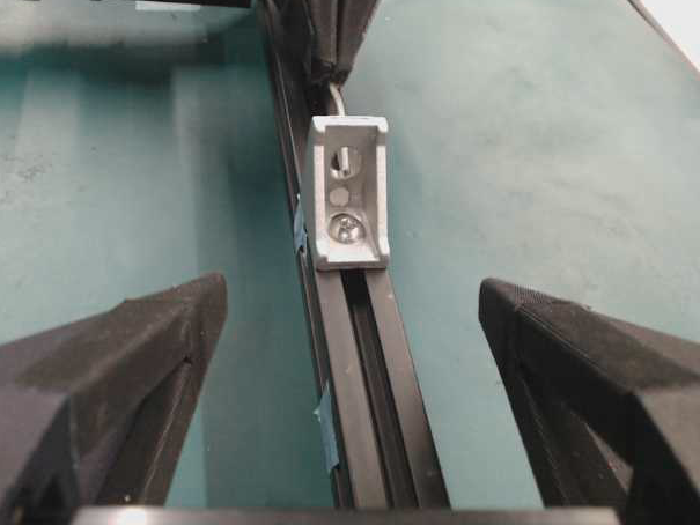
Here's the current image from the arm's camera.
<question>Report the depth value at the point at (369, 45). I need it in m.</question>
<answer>0.331 m.</answer>
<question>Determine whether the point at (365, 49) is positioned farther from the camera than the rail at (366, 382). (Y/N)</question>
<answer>Y.</answer>
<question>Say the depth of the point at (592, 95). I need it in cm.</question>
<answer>33.0 cm.</answer>
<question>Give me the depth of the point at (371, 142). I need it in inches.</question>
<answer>7.4 in.</answer>
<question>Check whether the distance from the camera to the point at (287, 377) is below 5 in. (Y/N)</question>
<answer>N.</answer>
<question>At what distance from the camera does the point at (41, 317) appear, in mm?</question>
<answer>205 mm.</answer>
